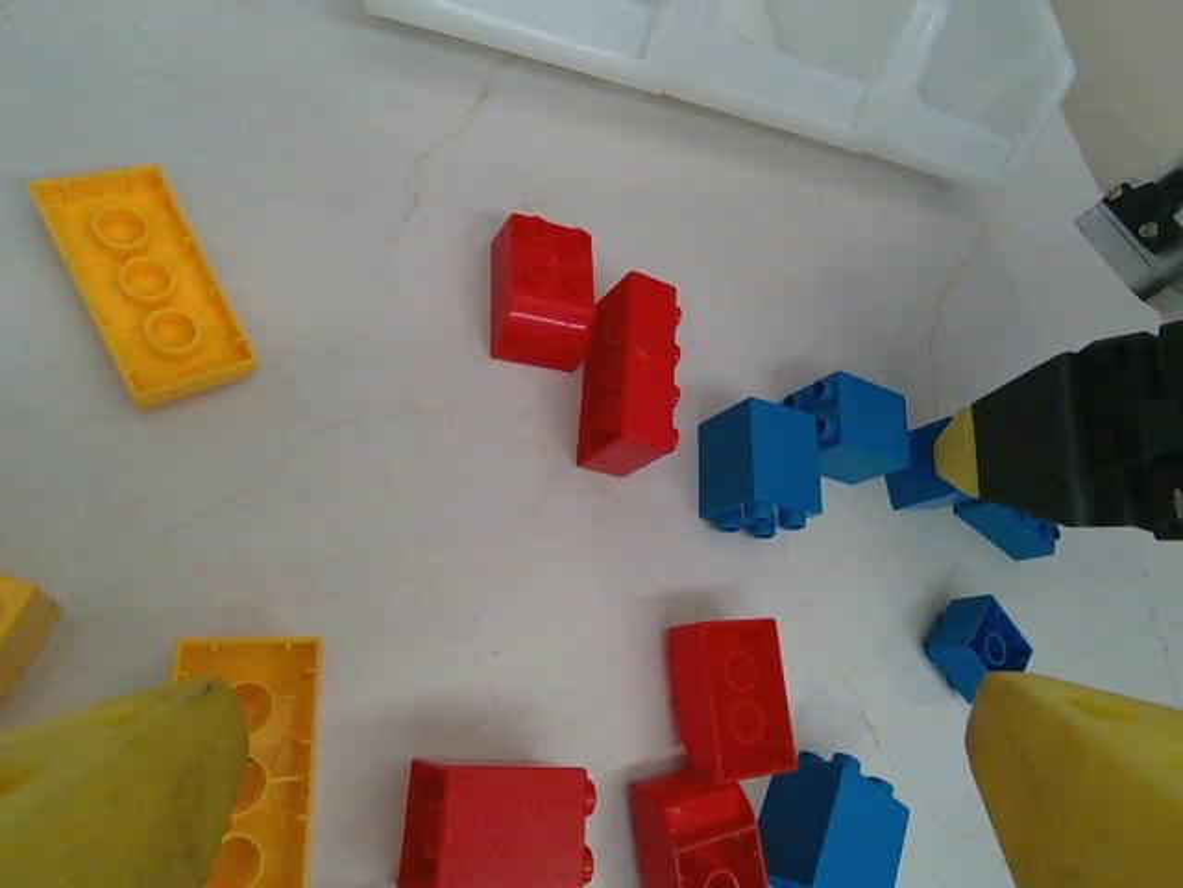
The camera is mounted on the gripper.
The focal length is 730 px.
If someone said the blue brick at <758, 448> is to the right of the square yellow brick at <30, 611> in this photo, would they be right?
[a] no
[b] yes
b
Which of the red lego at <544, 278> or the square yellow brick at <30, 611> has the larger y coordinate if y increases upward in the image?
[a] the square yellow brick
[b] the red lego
b
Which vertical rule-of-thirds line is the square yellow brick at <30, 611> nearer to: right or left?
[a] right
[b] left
b
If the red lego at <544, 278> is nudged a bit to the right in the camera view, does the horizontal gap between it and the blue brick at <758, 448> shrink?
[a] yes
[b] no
a
